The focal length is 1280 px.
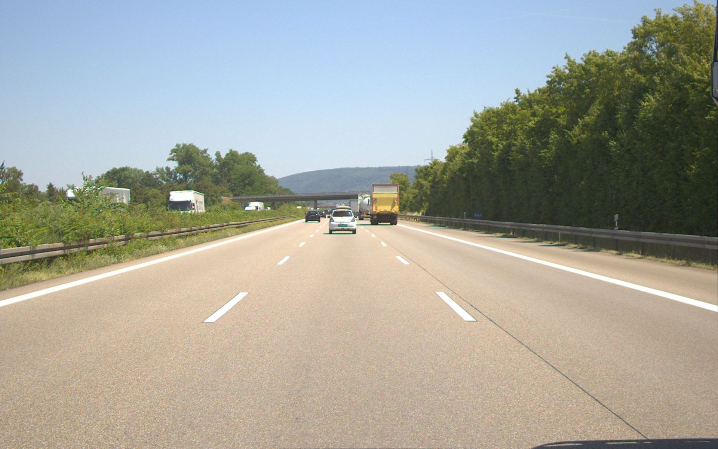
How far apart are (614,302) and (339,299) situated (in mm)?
4480

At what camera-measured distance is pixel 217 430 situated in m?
8.71

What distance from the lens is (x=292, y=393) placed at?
10.6 metres

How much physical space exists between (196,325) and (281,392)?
6192mm

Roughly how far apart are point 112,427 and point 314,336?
655 centimetres

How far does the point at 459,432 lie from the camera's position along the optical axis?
8.81 m

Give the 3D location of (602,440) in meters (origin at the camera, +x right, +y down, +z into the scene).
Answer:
(1.62, 1.45, 8.44)

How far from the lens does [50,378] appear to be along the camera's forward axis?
1146cm

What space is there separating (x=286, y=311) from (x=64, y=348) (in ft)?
18.1

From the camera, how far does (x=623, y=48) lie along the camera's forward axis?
57653 millimetres

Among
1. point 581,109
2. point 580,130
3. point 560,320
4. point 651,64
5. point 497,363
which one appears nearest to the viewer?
point 497,363

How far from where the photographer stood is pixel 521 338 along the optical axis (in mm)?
14950

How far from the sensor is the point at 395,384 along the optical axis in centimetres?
1097

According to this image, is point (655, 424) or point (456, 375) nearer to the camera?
point (655, 424)

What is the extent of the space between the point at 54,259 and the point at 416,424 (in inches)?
872

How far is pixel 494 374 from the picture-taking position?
11.7m

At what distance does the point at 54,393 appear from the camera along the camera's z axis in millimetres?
10489

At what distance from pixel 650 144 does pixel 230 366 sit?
40.5m

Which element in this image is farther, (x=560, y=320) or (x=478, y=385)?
(x=560, y=320)

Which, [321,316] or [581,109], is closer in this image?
[321,316]

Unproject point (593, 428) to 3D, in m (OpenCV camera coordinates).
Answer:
(1.65, 1.44, 8.94)

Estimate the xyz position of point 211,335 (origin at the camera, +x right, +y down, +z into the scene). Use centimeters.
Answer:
(-173, 137, 1527)

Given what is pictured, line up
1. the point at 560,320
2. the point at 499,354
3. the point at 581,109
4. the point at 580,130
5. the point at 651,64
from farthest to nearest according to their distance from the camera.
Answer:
the point at 581,109, the point at 580,130, the point at 651,64, the point at 560,320, the point at 499,354
